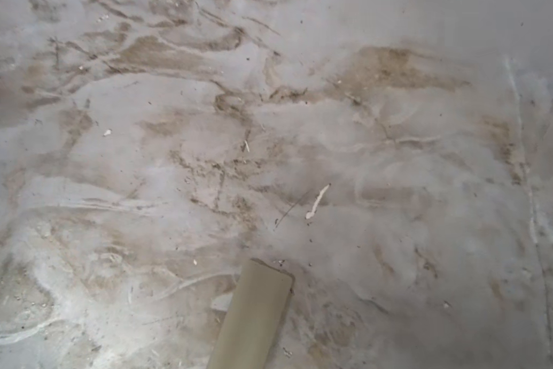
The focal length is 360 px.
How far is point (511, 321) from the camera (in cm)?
16.5
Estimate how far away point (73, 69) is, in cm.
18.8
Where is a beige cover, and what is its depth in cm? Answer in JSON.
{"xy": [249, 333], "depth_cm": 16.7}
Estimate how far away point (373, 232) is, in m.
0.173
